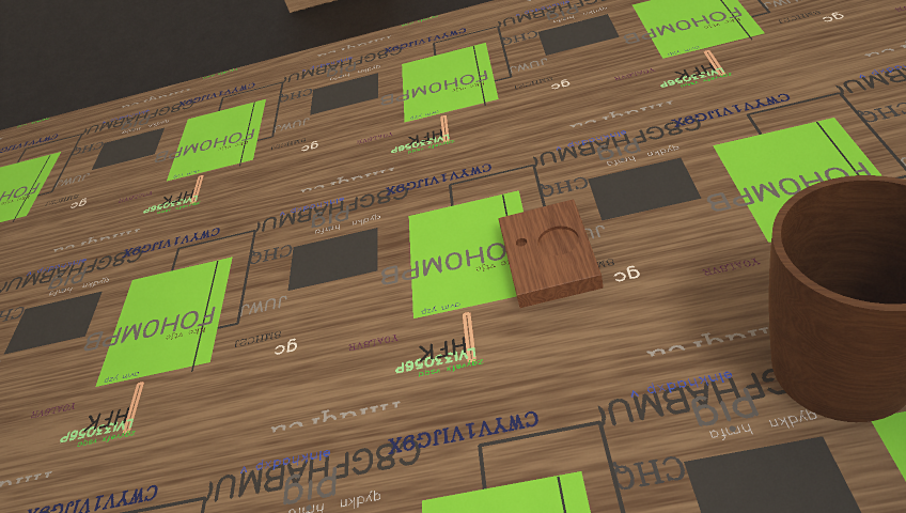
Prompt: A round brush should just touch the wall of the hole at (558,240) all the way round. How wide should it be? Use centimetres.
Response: 3.0

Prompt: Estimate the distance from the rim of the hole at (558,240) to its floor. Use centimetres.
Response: 0.3

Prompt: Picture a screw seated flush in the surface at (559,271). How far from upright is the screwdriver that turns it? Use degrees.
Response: 0

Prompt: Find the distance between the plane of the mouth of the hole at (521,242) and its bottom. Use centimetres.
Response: 0.4

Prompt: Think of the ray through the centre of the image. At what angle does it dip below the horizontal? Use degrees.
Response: 44

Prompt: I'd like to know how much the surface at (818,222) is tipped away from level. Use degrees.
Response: 88

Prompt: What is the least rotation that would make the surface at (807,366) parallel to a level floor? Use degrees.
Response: 85

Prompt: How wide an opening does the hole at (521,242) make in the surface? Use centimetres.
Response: 0.9

